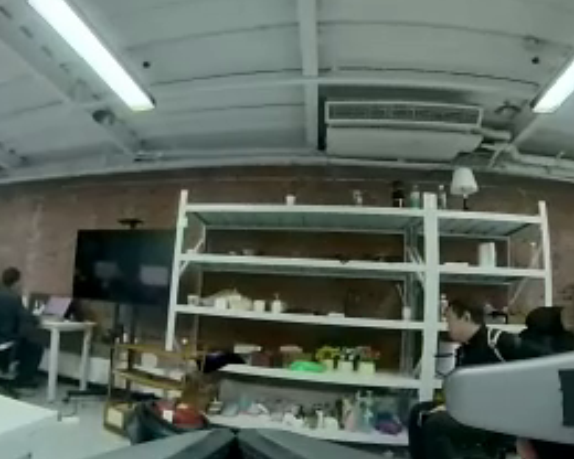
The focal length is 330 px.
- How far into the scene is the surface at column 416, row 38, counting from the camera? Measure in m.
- Roughly 2.00 m.
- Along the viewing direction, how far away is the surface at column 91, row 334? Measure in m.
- 2.74 m or so.
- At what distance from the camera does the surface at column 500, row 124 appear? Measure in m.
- The depth is 2.76 m.
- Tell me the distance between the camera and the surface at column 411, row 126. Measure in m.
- Somewhere near 2.53 m.
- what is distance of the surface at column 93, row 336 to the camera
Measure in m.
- About 2.76 m.
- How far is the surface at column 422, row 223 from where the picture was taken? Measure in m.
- It's roughly 2.61 m from the lens.
